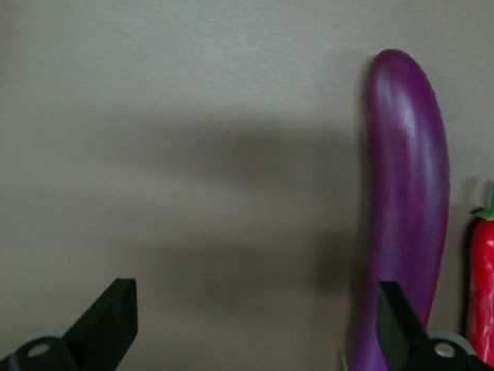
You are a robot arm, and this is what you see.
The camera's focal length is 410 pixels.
Tell me the along-axis distance from the gripper's tips to the eggplant at pixel (404, 193). Roughly is fine. Spell it out.
four centimetres
Which way, up or down in its own camera frame, should the end effector shift to point directly at the eggplant at pixel (404, 193)?
up
In which lateral direction, left or right, does the eggplant at pixel (404, 193) sit relative to the gripper?
right
